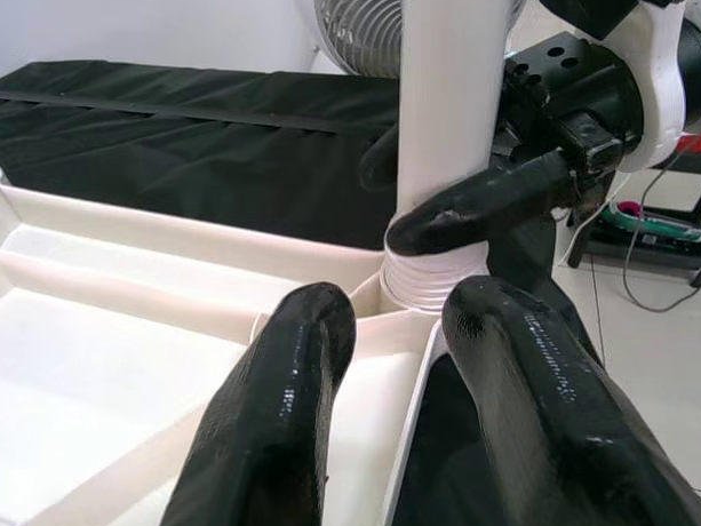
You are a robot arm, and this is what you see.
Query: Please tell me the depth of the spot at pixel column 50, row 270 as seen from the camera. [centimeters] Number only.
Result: 25.5
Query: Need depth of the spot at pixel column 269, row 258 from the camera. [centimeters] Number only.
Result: 26.6
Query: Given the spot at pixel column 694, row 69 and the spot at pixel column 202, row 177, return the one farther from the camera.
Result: spot at pixel column 202, row 177
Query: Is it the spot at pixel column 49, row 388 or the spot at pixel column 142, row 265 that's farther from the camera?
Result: spot at pixel column 142, row 265
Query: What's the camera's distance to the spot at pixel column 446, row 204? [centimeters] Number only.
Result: 16.7
